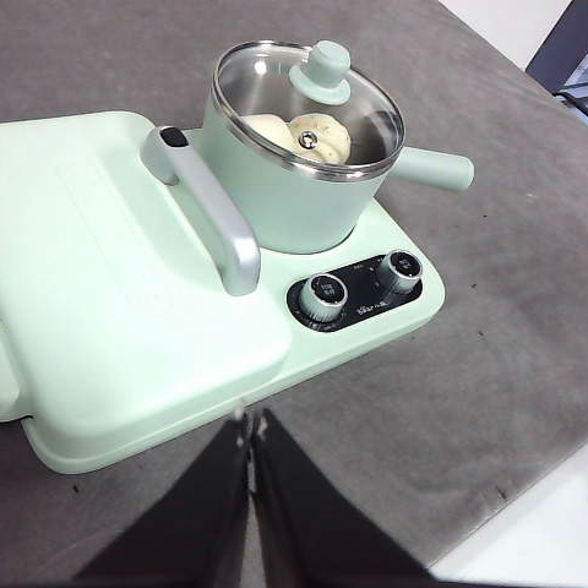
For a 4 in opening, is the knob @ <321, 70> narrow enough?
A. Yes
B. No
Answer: A
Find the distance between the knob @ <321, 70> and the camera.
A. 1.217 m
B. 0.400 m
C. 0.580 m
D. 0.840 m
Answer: B
